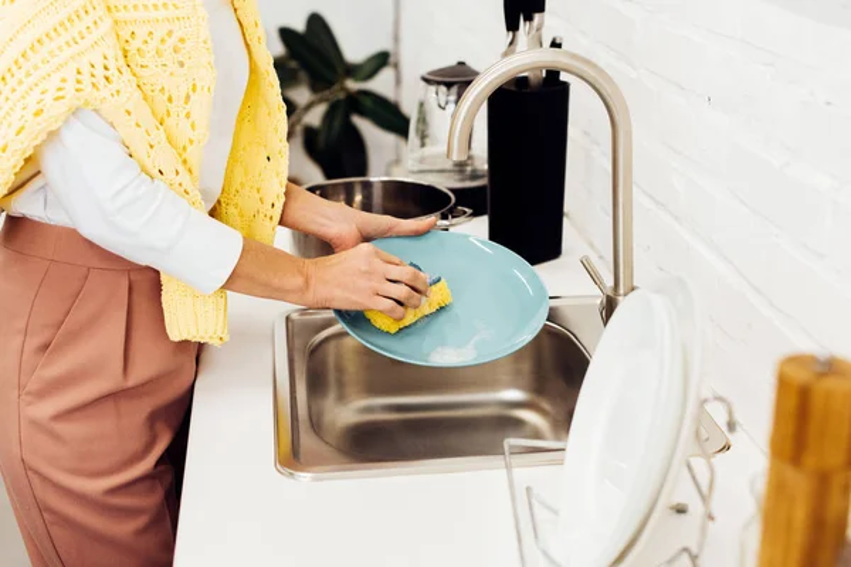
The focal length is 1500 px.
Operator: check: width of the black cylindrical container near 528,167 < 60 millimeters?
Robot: No.
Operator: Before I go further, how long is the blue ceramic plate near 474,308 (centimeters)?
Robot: 23.2 centimeters.
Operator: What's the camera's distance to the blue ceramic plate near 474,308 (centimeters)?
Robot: 170.1 centimeters.
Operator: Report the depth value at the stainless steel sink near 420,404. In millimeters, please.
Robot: 1781 millimeters.
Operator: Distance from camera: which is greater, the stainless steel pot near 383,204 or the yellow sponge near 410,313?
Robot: The stainless steel pot.
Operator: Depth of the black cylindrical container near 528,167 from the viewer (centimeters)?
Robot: 181.5 centimeters.
